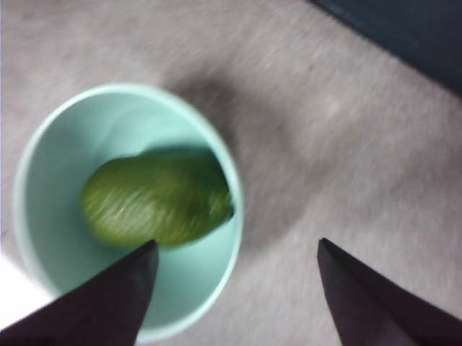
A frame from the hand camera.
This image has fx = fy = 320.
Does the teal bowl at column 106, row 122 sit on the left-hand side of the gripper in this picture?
yes
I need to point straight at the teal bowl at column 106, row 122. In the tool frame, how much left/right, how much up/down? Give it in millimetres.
left 73mm / up 32mm
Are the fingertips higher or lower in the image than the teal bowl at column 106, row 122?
lower
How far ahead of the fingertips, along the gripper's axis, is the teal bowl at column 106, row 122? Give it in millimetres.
around 75mm
